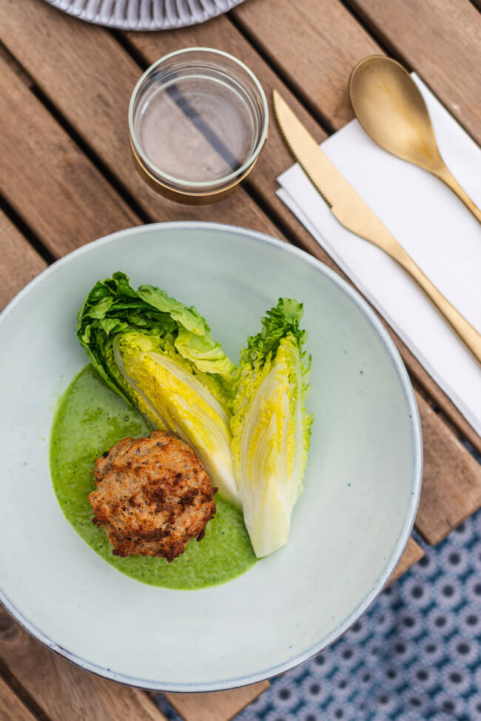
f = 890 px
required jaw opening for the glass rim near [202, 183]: 0.079 m
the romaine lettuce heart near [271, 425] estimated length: 0.136 m
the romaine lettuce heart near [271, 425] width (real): 0.041 m
